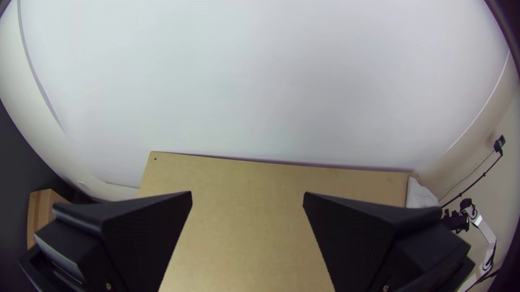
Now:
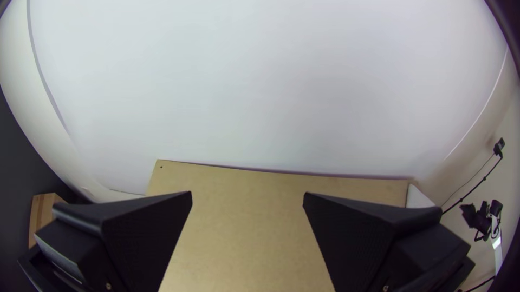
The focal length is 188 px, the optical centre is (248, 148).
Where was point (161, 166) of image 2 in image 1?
[155, 158]
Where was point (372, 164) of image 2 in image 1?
[373, 155]
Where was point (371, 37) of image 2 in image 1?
[376, 23]
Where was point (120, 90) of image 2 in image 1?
[110, 80]
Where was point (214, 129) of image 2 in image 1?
[209, 119]
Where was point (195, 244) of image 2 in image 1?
[191, 239]
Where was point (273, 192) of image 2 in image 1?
[271, 184]
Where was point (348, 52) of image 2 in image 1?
[352, 38]
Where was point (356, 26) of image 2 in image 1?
[361, 11]
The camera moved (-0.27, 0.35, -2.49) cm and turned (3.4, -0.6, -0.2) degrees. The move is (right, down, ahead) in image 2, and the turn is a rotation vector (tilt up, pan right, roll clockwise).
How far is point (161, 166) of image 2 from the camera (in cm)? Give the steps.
Match in image 1: (155, 158)
Lens distortion: too large to triangulate
Depth ~ 53.6 cm
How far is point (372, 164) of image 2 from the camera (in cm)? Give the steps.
Match in image 1: (373, 155)
Lens distortion: too large to triangulate
Depth ~ 60.8 cm
